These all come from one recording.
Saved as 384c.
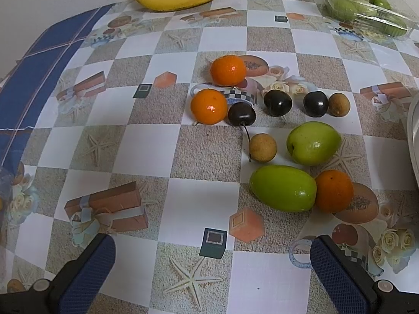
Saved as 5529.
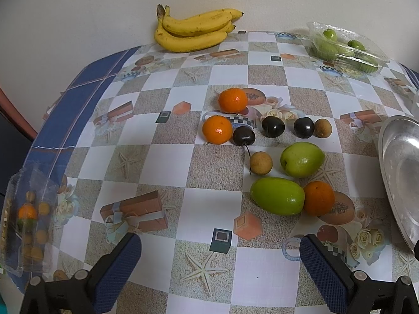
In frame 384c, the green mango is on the right.
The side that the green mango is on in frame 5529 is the right.
